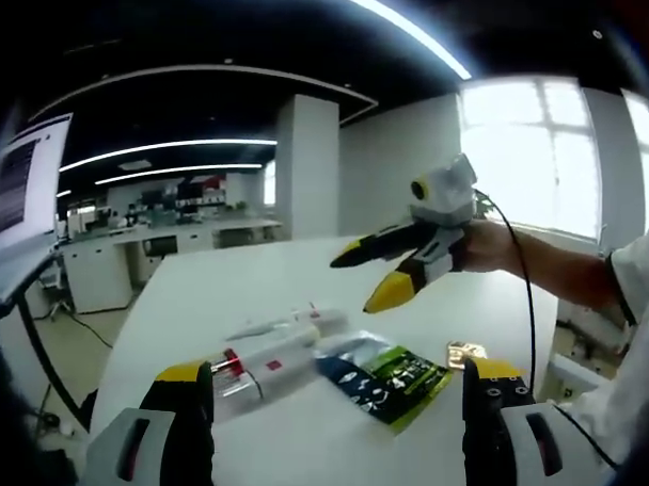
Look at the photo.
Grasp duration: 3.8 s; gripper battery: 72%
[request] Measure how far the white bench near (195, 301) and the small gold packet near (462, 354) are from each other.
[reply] Straight line: 0.522 meters.
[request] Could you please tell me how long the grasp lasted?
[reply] 3.8 s
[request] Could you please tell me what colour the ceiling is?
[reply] Black
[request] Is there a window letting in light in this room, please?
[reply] Yes, bright windows can be seen on the right.
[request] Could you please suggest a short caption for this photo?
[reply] Handheld gripper over a table of packets
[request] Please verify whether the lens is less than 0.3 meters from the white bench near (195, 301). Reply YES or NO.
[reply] NO
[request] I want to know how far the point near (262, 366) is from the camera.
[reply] Close to 0.215 meters.
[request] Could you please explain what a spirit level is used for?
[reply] A spirit level is used to check whether a surface is perfectly horizontal or vertical.
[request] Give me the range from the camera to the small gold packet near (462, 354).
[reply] Approximately 0.247 meters.
